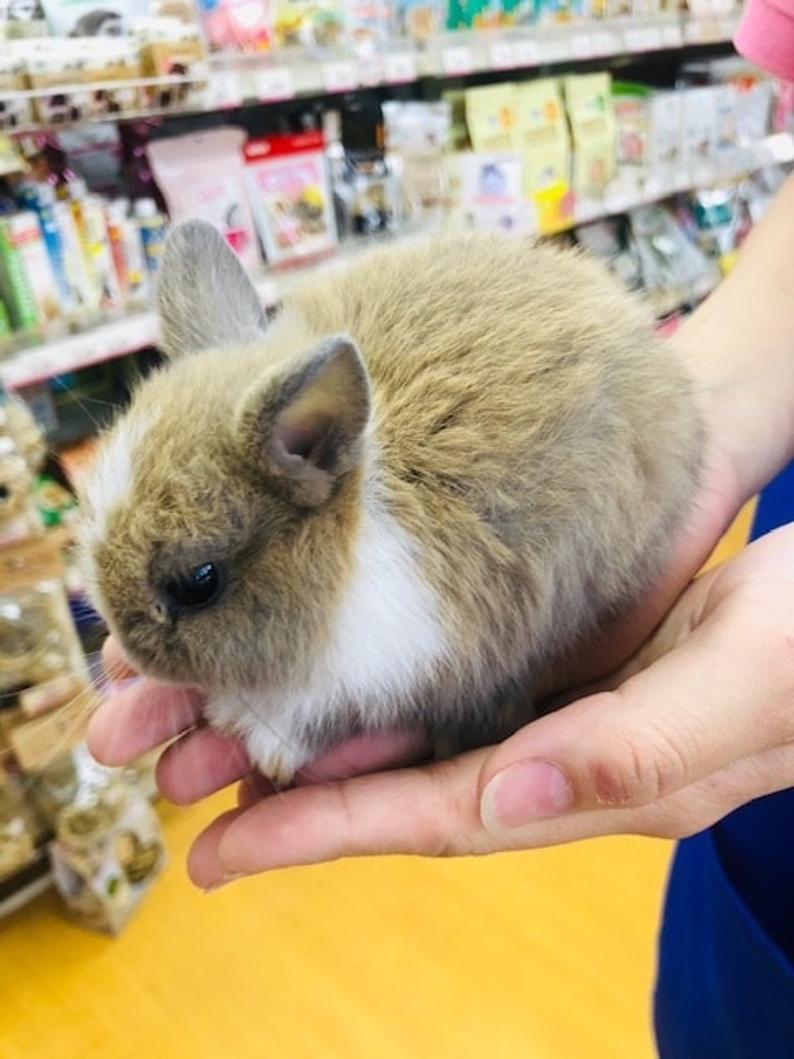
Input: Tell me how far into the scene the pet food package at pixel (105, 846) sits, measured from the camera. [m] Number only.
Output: 1.68
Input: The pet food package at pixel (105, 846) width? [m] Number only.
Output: 0.13
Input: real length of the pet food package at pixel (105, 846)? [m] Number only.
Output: 0.21
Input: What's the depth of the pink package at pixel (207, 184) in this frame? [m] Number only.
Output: 1.80
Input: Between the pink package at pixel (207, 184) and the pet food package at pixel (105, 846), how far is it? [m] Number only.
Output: 0.78
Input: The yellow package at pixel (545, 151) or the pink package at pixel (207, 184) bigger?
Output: yellow package
